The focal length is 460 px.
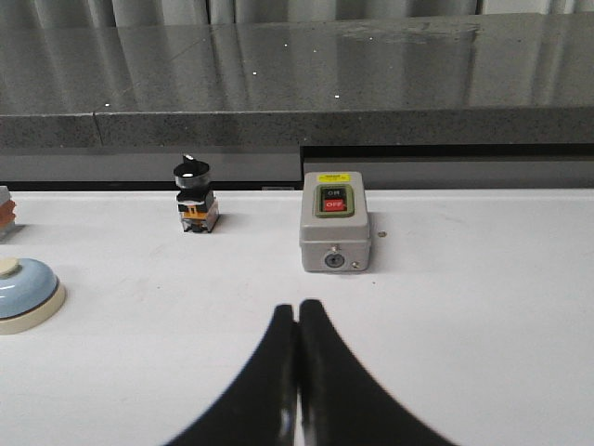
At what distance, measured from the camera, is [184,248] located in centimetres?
44.0

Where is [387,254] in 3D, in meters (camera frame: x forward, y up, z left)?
(0.417, -0.038, -0.085)

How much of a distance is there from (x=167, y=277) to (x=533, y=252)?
32.5cm

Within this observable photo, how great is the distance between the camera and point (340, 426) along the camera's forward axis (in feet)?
0.211

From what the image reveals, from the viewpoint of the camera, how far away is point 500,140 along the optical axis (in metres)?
0.467

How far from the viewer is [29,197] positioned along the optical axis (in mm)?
544

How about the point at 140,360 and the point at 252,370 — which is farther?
the point at 140,360

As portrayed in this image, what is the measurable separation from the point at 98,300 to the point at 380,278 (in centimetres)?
23.6

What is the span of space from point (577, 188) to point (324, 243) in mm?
317

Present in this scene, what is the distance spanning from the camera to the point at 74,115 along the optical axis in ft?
1.632

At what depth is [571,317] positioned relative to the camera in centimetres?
34.0

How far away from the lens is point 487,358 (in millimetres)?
311

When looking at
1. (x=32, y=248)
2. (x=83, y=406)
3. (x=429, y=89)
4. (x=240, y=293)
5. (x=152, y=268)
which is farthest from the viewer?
(x=429, y=89)

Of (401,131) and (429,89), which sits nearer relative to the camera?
(401,131)

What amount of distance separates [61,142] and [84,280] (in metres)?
0.190

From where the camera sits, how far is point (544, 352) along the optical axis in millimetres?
313

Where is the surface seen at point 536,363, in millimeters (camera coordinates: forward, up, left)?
(305, -100, -161)

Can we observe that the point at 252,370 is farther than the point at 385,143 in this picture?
No

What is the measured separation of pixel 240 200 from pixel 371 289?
20.3 centimetres

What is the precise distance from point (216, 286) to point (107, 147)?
9.56 inches

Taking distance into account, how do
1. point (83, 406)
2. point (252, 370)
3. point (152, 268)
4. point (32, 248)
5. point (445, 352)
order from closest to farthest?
point (252, 370), point (83, 406), point (445, 352), point (152, 268), point (32, 248)

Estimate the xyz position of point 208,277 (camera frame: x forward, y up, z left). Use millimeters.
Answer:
(401, -57, 75)

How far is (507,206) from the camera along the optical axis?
0.478 meters
